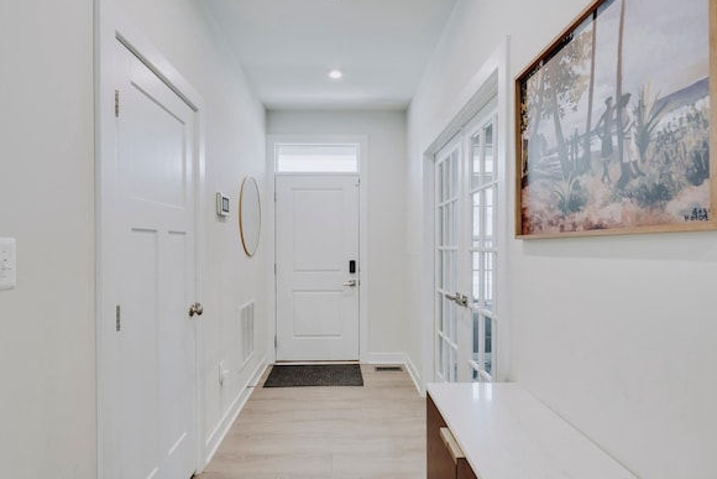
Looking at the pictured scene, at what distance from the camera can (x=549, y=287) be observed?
129 centimetres

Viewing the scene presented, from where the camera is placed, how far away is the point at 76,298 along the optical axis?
3.85 ft

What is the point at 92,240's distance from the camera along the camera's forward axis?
1.25 metres

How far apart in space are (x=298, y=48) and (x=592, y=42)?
2.24 m

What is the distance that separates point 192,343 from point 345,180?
2.53 metres

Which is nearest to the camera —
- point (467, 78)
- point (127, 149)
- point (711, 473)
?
point (711, 473)

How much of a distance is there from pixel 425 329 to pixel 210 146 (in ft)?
6.82

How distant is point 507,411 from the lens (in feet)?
4.06

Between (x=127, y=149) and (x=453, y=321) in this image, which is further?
(x=453, y=321)

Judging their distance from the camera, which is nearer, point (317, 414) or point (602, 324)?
point (602, 324)

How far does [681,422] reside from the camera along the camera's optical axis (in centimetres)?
79

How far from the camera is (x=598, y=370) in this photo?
1.04 m

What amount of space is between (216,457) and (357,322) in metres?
2.12

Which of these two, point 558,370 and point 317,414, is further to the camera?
point 317,414

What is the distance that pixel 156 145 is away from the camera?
173 cm

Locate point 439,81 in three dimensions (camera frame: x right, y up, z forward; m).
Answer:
(0.54, 1.07, 2.78)

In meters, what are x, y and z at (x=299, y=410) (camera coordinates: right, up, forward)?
(-0.43, -1.26, 2.97)

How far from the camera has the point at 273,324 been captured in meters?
4.16

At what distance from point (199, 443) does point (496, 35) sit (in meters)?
2.46

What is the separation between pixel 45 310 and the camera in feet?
3.43

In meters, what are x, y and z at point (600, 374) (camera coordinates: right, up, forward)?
(0.61, -0.34, 1.04)

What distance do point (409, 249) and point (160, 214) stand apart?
2.58 metres

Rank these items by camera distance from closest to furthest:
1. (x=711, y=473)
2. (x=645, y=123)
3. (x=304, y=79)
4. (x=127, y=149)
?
(x=711, y=473) → (x=645, y=123) → (x=127, y=149) → (x=304, y=79)
